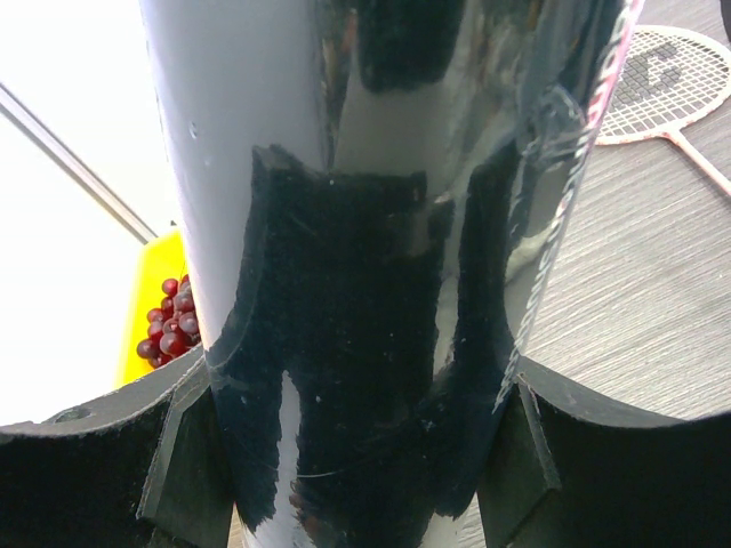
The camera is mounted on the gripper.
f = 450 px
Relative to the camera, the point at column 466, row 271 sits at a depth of 2.5 in.
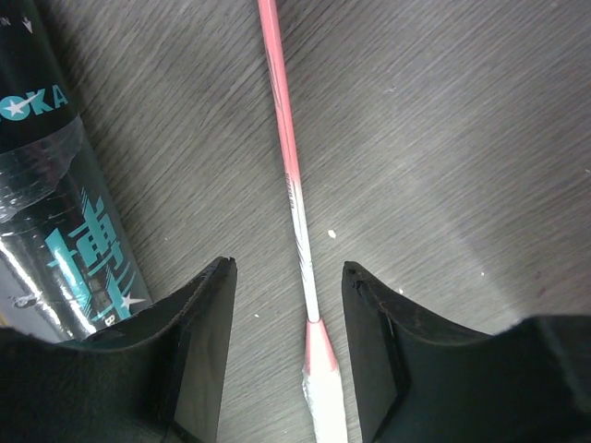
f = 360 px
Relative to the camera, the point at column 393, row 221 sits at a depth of 7.9 in.
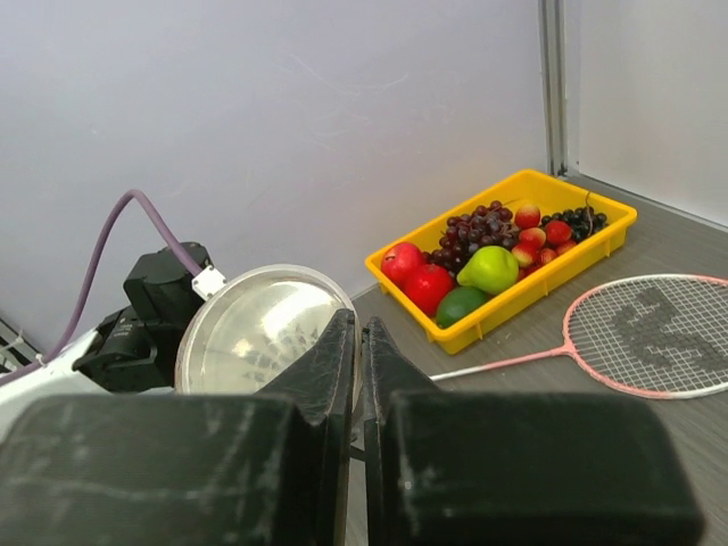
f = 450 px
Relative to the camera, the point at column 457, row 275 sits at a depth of 28.1 in.
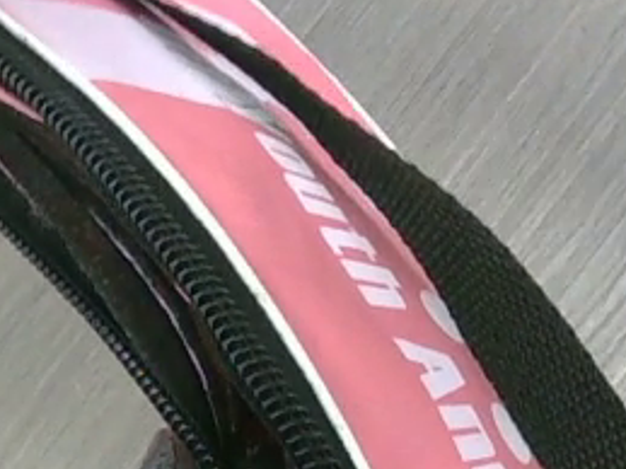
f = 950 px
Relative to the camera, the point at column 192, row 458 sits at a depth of 4.9 in.
